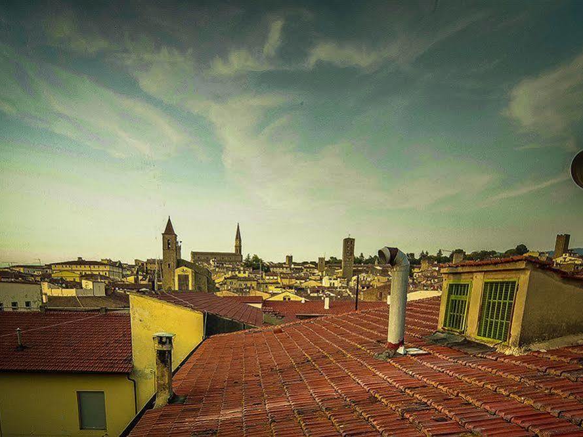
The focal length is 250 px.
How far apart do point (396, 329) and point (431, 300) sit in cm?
518

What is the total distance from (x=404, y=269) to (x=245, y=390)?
3503 mm

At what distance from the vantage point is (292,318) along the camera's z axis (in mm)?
19533

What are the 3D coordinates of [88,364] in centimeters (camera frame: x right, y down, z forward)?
(-677, 490, 826)

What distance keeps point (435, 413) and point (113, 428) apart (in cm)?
1057

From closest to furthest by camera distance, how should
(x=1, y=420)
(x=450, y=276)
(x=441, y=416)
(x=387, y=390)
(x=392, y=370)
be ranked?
(x=441, y=416) → (x=387, y=390) → (x=392, y=370) → (x=450, y=276) → (x=1, y=420)

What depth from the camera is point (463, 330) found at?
459 cm

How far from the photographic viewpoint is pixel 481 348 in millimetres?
3963

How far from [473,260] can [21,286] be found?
28.7 metres

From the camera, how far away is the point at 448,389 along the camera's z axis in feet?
9.82

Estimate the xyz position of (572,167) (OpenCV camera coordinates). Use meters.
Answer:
(4.25, -0.75, 4.00)

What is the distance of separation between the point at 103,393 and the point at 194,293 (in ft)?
25.5

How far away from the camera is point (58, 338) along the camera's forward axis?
945cm

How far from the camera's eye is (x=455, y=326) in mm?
4780

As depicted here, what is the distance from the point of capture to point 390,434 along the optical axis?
242 cm

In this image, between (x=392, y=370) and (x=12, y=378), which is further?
(x=12, y=378)

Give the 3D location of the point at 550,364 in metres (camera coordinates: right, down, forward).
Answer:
(3.02, 1.73, 3.07)

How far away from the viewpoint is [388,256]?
4833mm

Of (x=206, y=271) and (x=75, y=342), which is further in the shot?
(x=206, y=271)

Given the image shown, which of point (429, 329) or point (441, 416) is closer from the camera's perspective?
point (441, 416)

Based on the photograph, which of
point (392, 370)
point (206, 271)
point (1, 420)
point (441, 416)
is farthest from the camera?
point (206, 271)

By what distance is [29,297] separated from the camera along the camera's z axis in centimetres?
1993

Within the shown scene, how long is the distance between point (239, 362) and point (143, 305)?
476cm
